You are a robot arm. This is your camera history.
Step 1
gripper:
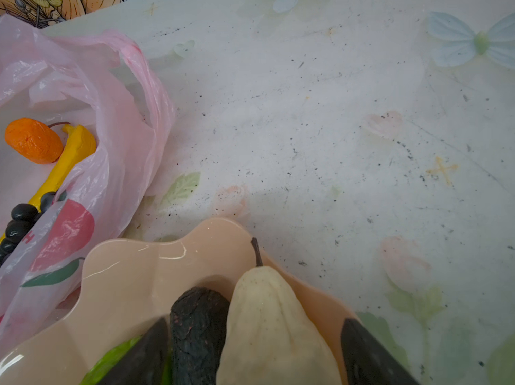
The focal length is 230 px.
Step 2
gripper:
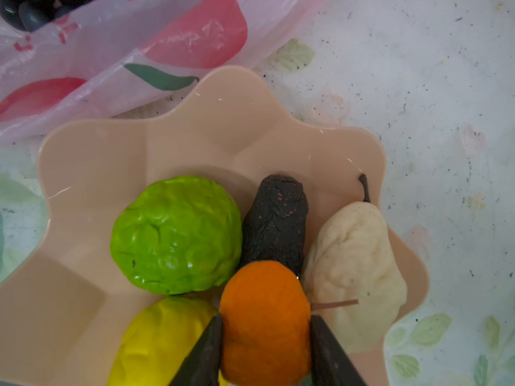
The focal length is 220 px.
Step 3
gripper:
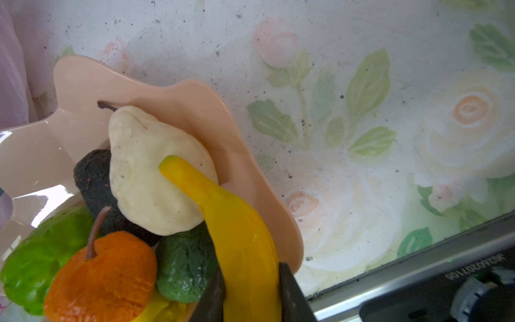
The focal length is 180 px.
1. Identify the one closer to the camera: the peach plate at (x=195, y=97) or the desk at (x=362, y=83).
peach plate
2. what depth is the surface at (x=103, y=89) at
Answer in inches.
5.0
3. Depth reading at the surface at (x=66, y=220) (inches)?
5.2
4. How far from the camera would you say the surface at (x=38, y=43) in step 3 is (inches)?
7.6
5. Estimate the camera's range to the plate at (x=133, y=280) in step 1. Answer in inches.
7.0
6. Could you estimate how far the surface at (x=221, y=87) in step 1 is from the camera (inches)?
12.0
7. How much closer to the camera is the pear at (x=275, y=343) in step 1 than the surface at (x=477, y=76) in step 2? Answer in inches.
5.2
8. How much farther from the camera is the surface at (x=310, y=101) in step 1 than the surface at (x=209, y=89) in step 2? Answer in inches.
5.4
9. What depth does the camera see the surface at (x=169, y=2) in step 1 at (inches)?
16.1
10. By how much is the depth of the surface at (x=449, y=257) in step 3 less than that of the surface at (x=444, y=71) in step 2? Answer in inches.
3.8
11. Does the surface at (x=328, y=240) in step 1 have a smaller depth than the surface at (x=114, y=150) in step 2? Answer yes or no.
no
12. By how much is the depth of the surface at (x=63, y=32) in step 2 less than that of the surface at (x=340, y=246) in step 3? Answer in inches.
1.9
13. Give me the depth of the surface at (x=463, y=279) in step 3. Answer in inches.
5.0
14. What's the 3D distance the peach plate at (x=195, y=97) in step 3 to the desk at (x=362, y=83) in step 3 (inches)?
5.4
